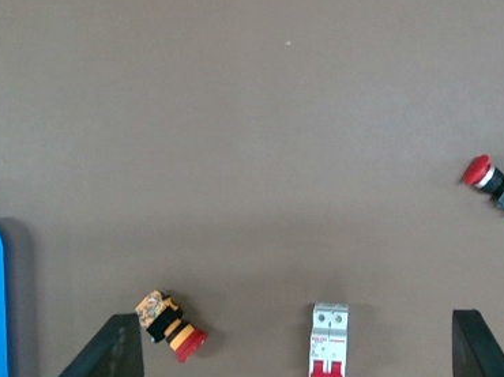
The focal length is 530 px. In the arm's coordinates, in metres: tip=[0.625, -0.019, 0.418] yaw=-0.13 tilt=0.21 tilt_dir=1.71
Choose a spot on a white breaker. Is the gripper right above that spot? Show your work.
White breaker: at (326, 372)
Spot straight below the gripper: (340, 215)
Offset right in the picture ≈ -0.014 m
Offset up in the picture ≈ -0.145 m
Picture right, in the arm's axes = (cos(yaw), sin(yaw)) = (cos(-0.13), sin(-0.13)) = (0.992, -0.130)
Picture up, in the arm's axes = (-sin(yaw), cos(yaw)) = (0.130, 0.992)
Move = offset right × picture right + offset up × picture up = -0.014 × (0.992, -0.130) + (-0.145) × (0.130, 0.992) = (-0.033, -0.142) m
New position = tip + move = (0.625, -0.019) + (-0.033, -0.142) = (0.592, -0.161) m
Distance to move = √((-0.033)² + (-0.142)²) = 0.146 m
Lined up (within 0.02 m)? 0.146 ≥ 0.02, so no
